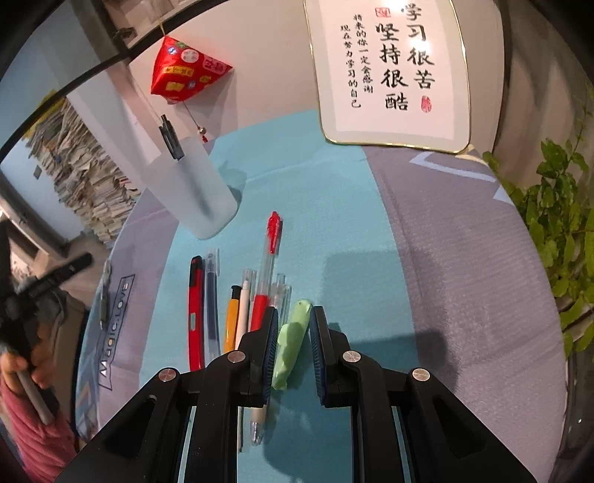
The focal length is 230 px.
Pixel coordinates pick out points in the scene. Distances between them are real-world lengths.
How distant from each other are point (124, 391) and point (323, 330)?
24.5 centimetres

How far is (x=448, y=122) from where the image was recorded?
190mm

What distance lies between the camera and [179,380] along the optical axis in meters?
0.062

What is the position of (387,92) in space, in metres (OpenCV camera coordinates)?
(0.108, -0.189, 0.204)

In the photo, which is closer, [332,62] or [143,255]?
[332,62]

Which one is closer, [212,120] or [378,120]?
[378,120]

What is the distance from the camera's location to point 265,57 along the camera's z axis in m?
0.405

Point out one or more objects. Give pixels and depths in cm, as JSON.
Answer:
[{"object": "frosted cup", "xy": [193, 193], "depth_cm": 20.3}, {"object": "pale green pen", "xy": [291, 344], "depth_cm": 14.9}, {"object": "framed calligraphy plaque", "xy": [394, 71], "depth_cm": 18.4}, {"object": "mat", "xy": [464, 260], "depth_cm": 14.9}]

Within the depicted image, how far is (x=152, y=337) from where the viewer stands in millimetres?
196

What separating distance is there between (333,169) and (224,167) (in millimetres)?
178

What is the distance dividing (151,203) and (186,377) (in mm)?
379

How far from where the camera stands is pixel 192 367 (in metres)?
0.162

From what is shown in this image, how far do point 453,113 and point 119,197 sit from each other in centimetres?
129.4

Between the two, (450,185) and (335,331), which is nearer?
(335,331)

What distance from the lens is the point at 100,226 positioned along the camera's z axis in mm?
1110

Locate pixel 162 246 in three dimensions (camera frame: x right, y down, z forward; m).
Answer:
(-0.177, -0.009, 0.268)

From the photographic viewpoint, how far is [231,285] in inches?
7.98

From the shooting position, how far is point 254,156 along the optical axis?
0.314 m
